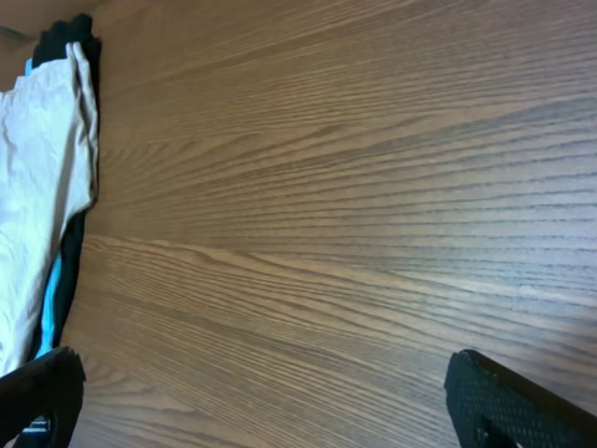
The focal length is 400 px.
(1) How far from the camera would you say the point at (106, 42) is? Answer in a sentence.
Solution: As far as I can tell, the point at (106, 42) is 604 millimetres from the camera.
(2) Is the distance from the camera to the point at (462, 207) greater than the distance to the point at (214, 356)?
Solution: No.
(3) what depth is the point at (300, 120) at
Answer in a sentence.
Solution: The point at (300, 120) has a depth from the camera of 379 millimetres.
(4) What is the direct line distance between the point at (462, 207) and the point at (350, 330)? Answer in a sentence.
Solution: The vector from the point at (462, 207) to the point at (350, 330) has a length of 125 millimetres.
